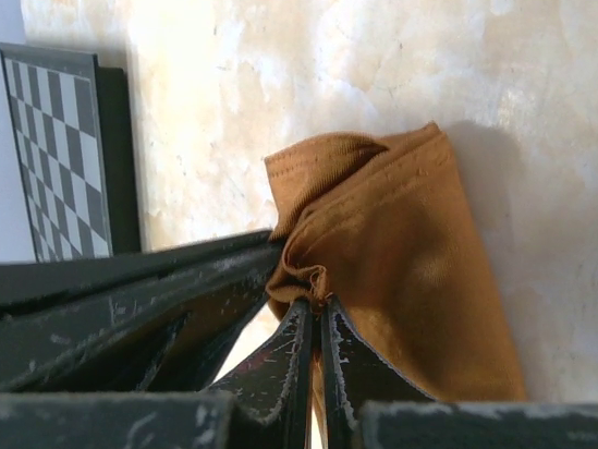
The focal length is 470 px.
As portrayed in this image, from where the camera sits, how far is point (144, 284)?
4.72 inches

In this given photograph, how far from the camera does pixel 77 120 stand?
33.3cm

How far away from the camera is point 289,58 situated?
175 millimetres

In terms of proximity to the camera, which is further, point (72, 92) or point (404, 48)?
point (72, 92)

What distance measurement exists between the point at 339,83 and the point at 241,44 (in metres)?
0.062

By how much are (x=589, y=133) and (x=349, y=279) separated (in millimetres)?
75

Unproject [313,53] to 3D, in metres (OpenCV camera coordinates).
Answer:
(0.005, -0.059, 0.164)

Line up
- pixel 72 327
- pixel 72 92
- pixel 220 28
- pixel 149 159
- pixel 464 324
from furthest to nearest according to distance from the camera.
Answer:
pixel 72 92 > pixel 149 159 > pixel 220 28 > pixel 464 324 > pixel 72 327

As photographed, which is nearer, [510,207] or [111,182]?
[510,207]

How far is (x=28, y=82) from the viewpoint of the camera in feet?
1.437

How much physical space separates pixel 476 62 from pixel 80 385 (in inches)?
4.76

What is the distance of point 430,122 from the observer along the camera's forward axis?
0.425 ft

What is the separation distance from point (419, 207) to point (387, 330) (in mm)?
43

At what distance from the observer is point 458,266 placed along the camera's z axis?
12.5cm

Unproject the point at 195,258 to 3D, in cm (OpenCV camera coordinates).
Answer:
(-2.8, 0.9, 13.0)

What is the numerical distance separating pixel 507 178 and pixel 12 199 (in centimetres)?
62.1

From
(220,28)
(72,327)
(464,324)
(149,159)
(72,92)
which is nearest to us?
(72,327)

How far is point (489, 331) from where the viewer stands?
4.77 inches

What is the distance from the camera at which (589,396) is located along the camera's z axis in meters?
0.106

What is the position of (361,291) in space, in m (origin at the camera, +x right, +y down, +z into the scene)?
(0.019, 0.021, 0.145)

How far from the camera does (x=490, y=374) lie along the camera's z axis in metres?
0.123

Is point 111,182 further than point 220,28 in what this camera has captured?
Yes

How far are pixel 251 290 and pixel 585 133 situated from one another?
0.094 metres
